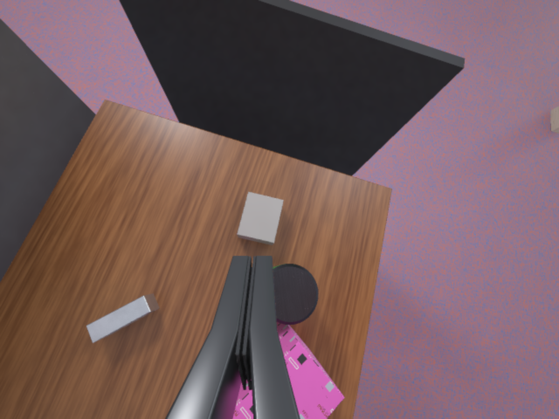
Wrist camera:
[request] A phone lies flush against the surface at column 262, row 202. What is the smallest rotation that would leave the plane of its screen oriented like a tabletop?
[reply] approx. 0°
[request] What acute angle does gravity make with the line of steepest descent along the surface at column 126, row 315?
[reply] approx. 90°
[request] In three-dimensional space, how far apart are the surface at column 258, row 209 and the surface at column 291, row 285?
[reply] approx. 14.5 cm
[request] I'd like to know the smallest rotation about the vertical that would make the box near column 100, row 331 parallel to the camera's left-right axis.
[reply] approx. 29°
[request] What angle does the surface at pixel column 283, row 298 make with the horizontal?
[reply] approx. 0°
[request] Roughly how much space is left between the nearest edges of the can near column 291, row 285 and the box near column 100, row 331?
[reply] approx. 15.6 cm
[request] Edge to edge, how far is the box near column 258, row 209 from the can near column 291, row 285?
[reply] approx. 3.6 cm
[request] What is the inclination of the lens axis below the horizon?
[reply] approx. 75°
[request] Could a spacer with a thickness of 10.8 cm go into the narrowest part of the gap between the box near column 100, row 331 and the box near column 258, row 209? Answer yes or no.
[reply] yes
